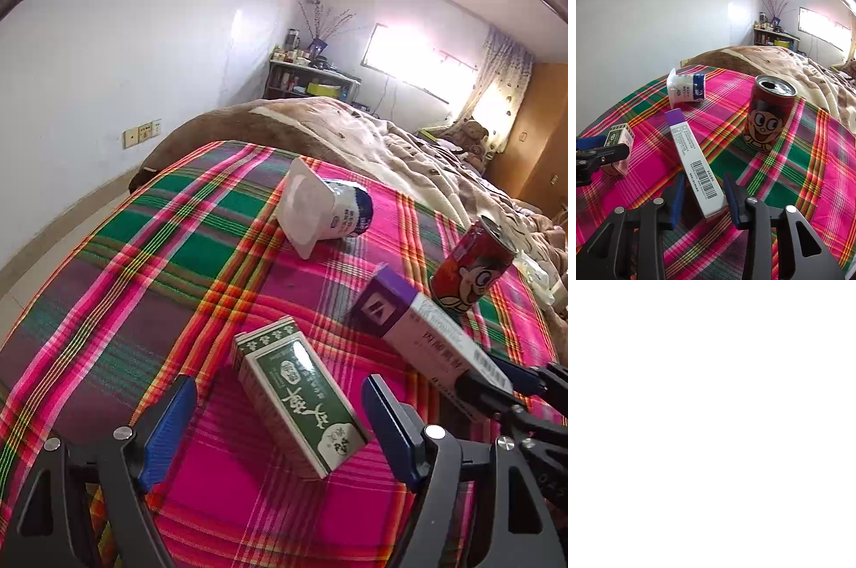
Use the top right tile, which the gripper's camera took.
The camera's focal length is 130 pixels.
deeper object, the surface at column 784, row 164 vs the red cartoon-face can seen at column 768, row 116: The surface at column 784, row 164.
lens-to-long white-and-purple carton seen at column 693, row 159 distance: 117 mm.
distance from the red cartoon-face can seen at column 768, row 116 to the surface at column 668, row 224: 126 mm.
camera-to-surface at column 738, row 228 distance: 63 mm.
depth reading for the surface at column 706, row 153: 163 mm.
